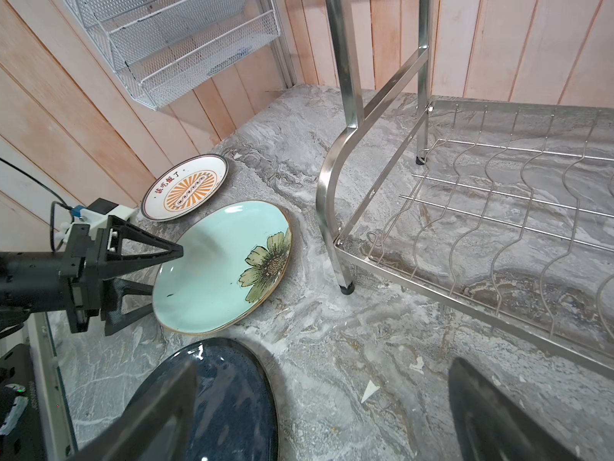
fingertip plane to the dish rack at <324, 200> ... 13.6 cm
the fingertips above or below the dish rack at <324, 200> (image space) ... Below
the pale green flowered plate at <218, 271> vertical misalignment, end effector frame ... Down by 12.7 cm
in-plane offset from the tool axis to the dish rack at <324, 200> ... Right by 0.5 cm; up by 1.0 cm
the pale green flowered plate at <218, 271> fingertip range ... 30.1 cm
